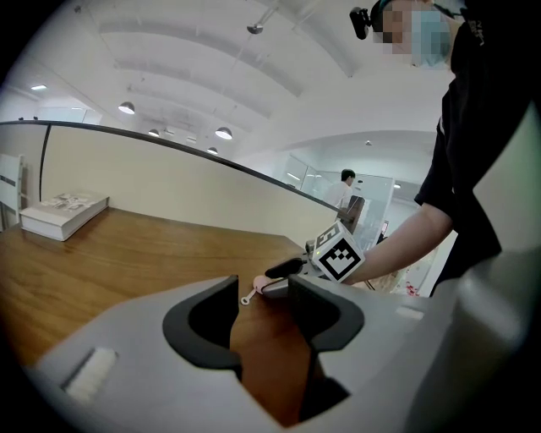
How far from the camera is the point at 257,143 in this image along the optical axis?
4149mm

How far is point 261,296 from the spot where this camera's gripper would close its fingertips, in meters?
0.165

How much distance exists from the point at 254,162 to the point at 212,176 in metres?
4.242

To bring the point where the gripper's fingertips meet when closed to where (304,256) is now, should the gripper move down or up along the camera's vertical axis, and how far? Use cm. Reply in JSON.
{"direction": "down", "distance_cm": 4.1}

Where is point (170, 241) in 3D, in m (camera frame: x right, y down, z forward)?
(-0.263, 0.073, 0.291)

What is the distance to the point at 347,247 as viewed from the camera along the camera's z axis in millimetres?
174

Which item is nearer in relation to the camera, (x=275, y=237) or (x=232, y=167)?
(x=232, y=167)

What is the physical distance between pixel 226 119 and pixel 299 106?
9.058 feet

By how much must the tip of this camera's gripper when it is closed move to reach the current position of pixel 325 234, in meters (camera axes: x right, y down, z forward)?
(0.099, -0.016, 0.113)

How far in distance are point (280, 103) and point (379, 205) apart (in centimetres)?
385.7

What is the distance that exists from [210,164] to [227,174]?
7.9 cm

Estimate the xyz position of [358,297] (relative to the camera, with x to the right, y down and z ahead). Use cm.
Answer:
(5.6, 5.1, 6.1)

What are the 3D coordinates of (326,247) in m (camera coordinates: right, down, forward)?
(0.089, 0.050, 0.180)

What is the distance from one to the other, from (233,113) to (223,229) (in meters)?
4.734

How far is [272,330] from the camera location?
0.526 feet

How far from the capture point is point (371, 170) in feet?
9.223

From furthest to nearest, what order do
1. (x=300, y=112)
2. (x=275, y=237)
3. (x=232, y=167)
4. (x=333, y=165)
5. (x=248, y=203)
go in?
(x=333, y=165) > (x=300, y=112) > (x=275, y=237) > (x=248, y=203) > (x=232, y=167)

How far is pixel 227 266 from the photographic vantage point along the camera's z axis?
0.290m

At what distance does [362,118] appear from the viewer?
52.34 inches

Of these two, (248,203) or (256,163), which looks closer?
(248,203)

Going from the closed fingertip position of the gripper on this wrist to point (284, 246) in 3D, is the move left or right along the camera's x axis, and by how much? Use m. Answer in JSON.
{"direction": "right", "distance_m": 0.065}

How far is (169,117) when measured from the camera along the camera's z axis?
3546 mm

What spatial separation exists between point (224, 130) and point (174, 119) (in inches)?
116.68

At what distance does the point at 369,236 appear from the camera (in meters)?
2.762

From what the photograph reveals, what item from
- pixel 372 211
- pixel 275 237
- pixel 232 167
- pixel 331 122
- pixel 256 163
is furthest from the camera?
pixel 256 163

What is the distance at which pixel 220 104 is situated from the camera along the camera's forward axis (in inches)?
124.66

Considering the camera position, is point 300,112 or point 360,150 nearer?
point 300,112
